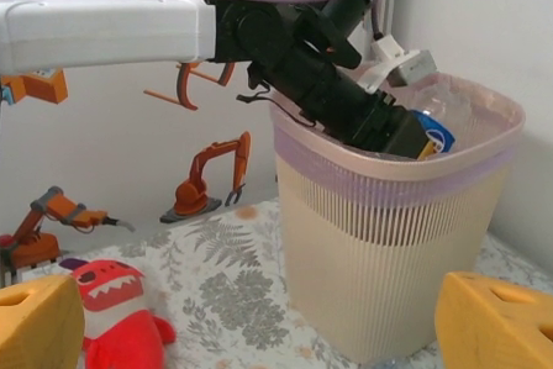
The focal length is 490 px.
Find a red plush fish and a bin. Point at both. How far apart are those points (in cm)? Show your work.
Red plush fish: at (125, 341), depth: about 54.9 cm
Bin: at (377, 226), depth: about 49.4 cm
Offset in the image plane: about 30.7 cm
Depth offset = 54.9 - 49.4 = 5.5 cm
Straight-line distance = sqrt(offset in the image plane^2 + depth offset^2) = sqrt(30.7^2 + 5.5^2) = 31.2 cm
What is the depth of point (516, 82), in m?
0.767
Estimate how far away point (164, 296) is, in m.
0.694
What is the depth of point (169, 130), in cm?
85.0
